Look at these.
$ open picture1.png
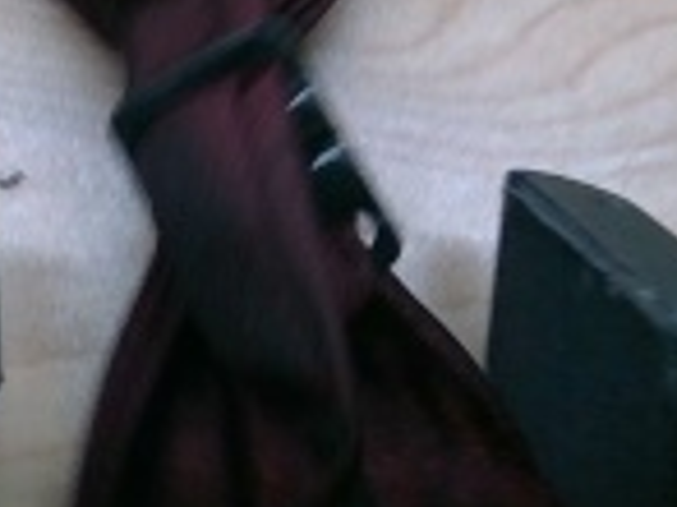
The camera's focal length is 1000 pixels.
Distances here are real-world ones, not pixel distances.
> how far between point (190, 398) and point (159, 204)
19 millimeters
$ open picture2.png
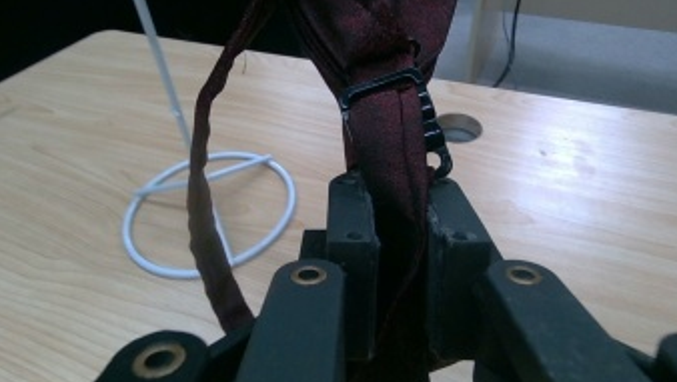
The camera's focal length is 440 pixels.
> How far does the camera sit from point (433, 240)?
82 millimeters
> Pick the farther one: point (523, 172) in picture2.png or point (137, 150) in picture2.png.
Point (137, 150) in picture2.png
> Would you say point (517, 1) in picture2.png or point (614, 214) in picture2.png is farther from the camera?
Point (517, 1) in picture2.png
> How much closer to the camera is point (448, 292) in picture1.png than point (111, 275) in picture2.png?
205 millimeters
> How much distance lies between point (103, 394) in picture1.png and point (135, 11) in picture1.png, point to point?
38 millimeters
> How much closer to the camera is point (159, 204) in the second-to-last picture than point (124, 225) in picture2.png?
252 millimeters
